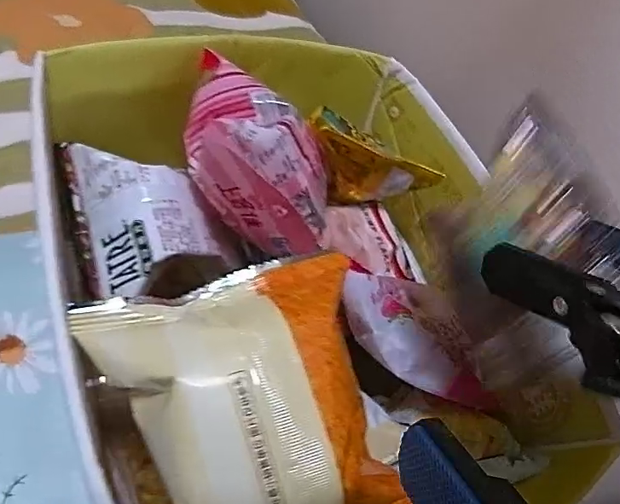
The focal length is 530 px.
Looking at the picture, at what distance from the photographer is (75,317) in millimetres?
167

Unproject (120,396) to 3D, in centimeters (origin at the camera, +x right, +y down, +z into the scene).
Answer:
(-6.2, 4.9, 16.4)

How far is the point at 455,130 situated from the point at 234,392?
10.16 inches

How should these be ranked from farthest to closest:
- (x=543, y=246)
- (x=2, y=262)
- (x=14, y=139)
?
1. (x=14, y=139)
2. (x=2, y=262)
3. (x=543, y=246)

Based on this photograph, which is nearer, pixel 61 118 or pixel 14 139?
pixel 61 118

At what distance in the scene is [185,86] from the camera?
31.5cm

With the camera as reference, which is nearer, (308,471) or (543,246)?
(308,471)

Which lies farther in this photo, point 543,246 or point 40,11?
point 40,11

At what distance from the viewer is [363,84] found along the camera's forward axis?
1.245 feet

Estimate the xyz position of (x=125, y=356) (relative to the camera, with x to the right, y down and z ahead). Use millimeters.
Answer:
(-58, 33, 157)

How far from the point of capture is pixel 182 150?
13.67 inches

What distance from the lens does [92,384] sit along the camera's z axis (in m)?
0.162

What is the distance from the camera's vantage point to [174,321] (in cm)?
16.4

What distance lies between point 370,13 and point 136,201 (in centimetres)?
104.0

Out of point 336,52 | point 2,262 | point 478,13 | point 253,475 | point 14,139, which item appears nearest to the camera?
point 253,475

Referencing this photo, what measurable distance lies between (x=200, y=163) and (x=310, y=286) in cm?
11.3

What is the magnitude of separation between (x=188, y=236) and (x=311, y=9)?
4.011 ft

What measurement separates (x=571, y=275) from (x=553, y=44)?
0.770m

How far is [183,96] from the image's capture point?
12.55 inches

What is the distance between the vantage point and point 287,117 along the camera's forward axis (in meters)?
0.264

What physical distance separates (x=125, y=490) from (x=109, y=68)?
22.9 centimetres

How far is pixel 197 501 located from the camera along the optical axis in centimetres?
14.2

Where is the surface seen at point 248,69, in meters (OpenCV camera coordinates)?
(-0.037, -0.121, 0.334)
